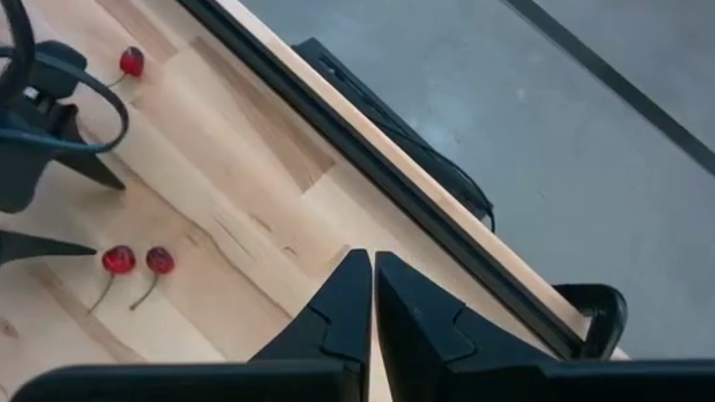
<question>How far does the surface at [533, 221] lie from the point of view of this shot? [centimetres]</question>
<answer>133</answer>
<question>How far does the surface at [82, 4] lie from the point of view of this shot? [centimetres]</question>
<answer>38</answer>
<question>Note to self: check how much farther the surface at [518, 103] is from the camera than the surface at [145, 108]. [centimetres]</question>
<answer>105</answer>
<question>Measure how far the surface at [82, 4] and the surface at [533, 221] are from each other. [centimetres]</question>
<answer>125</answer>
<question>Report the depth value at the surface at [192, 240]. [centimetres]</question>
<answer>35</answer>
